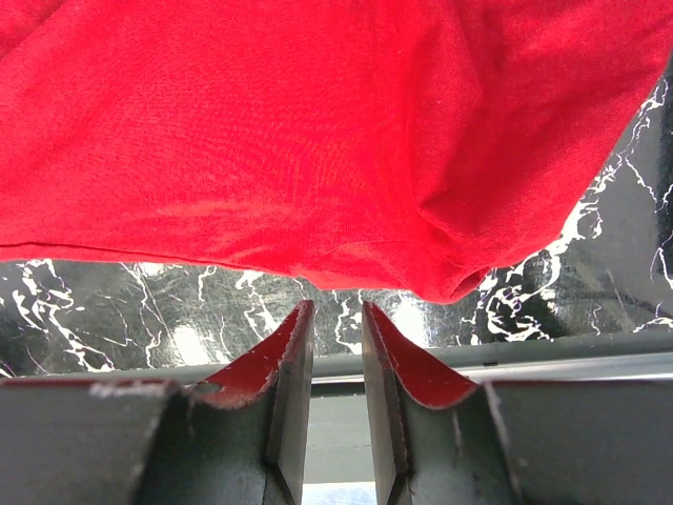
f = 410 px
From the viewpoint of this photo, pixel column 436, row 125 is 187 mm away.
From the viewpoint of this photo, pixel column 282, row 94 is 208 mm away.
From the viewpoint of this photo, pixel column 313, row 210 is 240 mm away.
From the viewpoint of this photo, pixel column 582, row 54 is 183 mm away.
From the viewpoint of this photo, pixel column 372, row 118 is 207 mm away.
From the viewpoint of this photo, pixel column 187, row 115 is 218 mm away.
